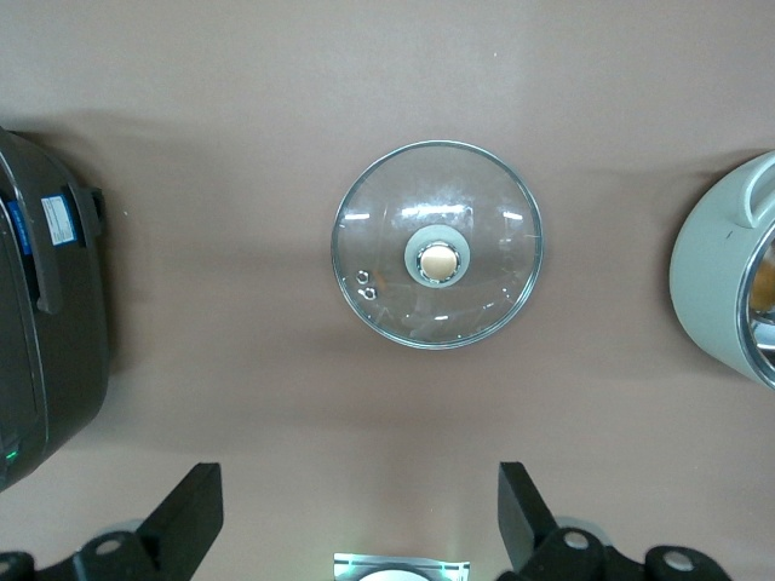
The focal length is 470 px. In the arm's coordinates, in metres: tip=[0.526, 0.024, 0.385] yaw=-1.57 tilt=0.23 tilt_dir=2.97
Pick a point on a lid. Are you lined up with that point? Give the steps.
Lid: at (437, 241)
Where the gripper would land: (395, 242)
Error right in the picture: about 0.046 m
Error up in the picture: about 0.009 m
Picture right, in the arm's axes = (cos(yaw), sin(yaw)) = (cos(-1.57), sin(-1.57)) = (0.001, -1.000)
Picture up, in the arm's axes = (-sin(yaw), cos(yaw)) = (1.000, 0.001)
Move = error right * picture right + error up * picture up = 0.046 * (0.001, -1.000) + 0.009 * (1.000, 0.001) = (0.009, -0.046) m
Target = tip + move = (0.526, 0.024) + (0.009, -0.046) = (0.535, -0.022) m
Length of the move = sqrt(0.009^2 + (-0.046)^2) = 0.047 m
Lined up (within 0.02 m)? 0.047 >= 0.02, so no
